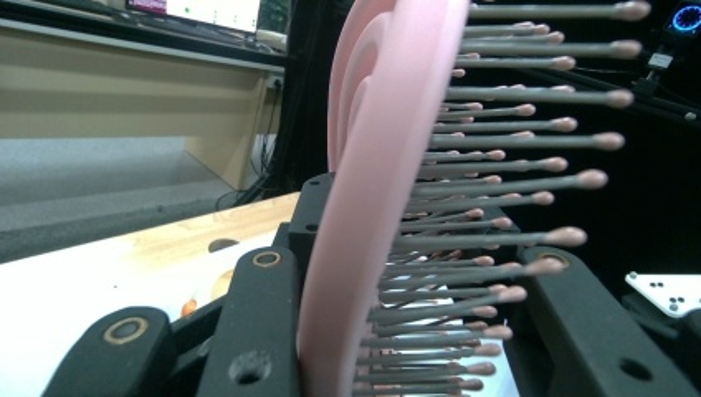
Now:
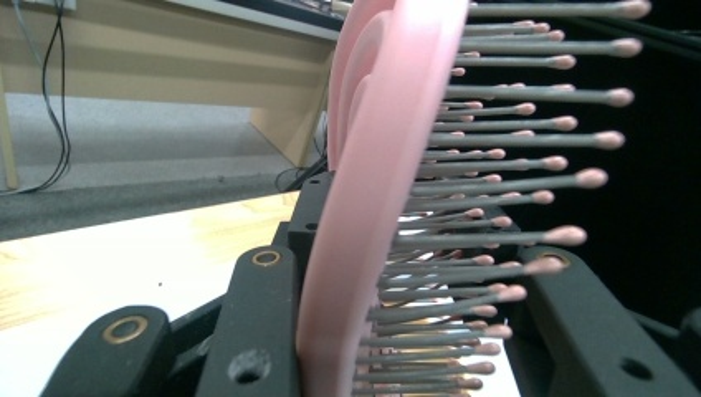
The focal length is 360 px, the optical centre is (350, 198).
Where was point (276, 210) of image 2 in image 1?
[208, 227]
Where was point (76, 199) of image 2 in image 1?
[1, 243]
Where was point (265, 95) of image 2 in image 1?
[198, 123]
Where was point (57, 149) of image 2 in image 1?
out of view
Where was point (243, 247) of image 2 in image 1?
[181, 257]
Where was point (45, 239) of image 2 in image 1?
[12, 265]
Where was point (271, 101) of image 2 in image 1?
[205, 129]
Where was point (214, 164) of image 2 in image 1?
[151, 194]
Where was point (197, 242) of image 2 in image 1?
[142, 256]
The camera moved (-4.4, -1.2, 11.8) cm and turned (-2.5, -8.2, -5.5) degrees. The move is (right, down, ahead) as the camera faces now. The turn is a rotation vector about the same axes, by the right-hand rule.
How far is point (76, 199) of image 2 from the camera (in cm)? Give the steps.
In image 1: (1, 243)
Lens distortion: small
With the camera's turn undone = (1, 243) rotated by (2.5, 8.2, 5.5) degrees = (88, 196)
Parallax in x = 88 - 76 = 12 px
Pixels from centre = 88 - 350 = -262 px
Depth = (focal length · move right - pixels from centre · move ahead) / parallax = (360 · (-4.4) - (-262) · 11.8) / 12 = (-1584 - (-3091.6)) / 12 = 1507.6 / 12 = 125.6 cm
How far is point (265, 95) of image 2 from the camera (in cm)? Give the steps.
In image 1: (198, 123)
Lens distortion: small
With the camera's turn undone = (198, 123) rotated by (2.5, 8.2, 5.5) degrees = (262, 99)
Parallax in y = 99 - 95 = 4 px, too small to triangulate
Estimated depth ≈ 155.9 cm
